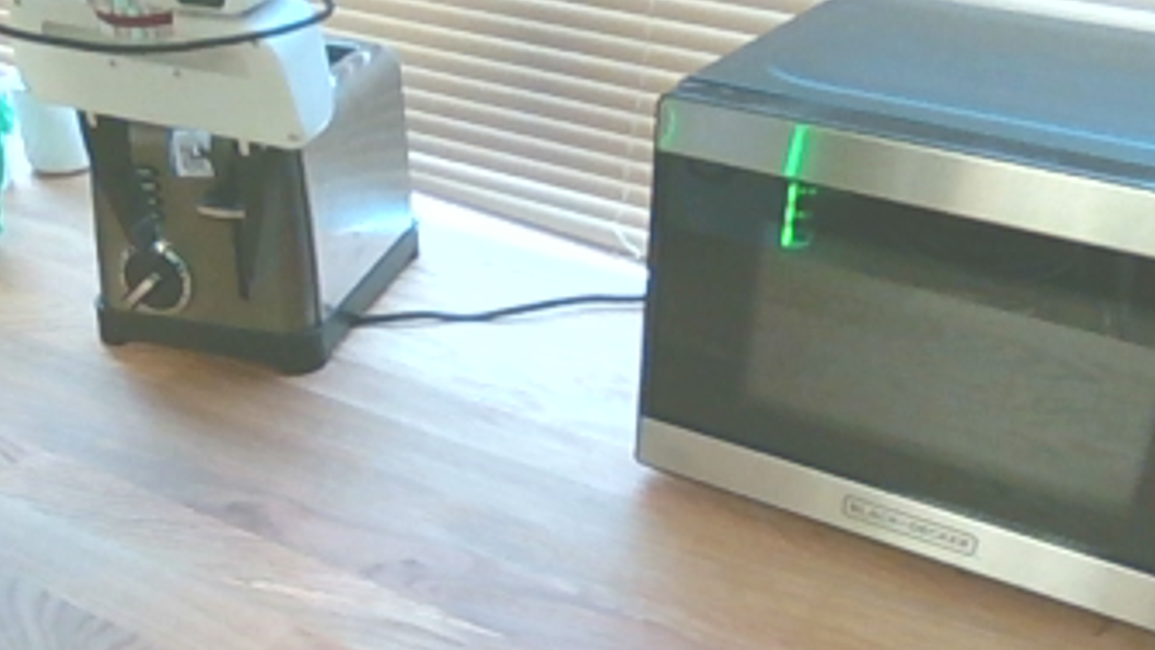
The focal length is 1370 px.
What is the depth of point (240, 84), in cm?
71.9
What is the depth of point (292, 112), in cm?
71.1
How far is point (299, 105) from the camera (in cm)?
71.2
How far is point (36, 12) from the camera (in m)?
0.757
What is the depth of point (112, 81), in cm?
76.0
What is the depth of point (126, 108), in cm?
76.7
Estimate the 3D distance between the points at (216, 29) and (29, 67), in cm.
15.5
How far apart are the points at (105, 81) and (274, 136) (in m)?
0.112
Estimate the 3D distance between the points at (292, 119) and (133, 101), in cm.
10.9
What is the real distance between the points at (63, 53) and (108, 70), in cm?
3.1
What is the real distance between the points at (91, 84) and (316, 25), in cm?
14.4
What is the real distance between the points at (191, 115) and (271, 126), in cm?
5.3
